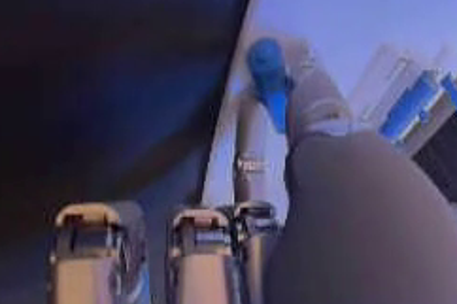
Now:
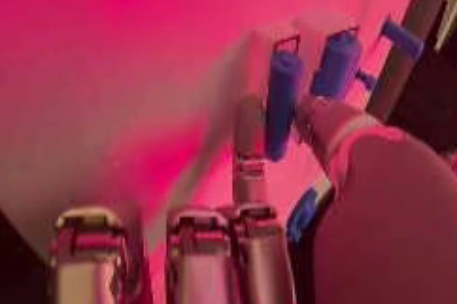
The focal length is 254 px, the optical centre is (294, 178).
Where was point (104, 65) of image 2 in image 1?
[333, 15]
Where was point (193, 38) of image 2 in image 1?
[366, 30]
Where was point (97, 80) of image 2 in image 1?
[325, 20]
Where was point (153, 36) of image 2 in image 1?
[355, 17]
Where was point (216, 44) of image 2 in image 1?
[371, 40]
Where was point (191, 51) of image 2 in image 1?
[361, 37]
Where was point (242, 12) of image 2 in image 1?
[389, 30]
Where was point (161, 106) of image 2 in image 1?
[334, 58]
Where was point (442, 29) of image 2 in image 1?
out of view
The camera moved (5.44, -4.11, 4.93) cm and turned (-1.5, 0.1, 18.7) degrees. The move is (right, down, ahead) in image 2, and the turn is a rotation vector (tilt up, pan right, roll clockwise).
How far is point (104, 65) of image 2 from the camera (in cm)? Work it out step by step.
In image 1: (333, 15)
Lens distortion: too large to triangulate
Estimated depth ≈ 6.2 cm
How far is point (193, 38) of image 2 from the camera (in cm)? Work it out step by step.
In image 1: (366, 30)
Lens distortion: too large to triangulate
Estimated depth ≈ 8.5 cm
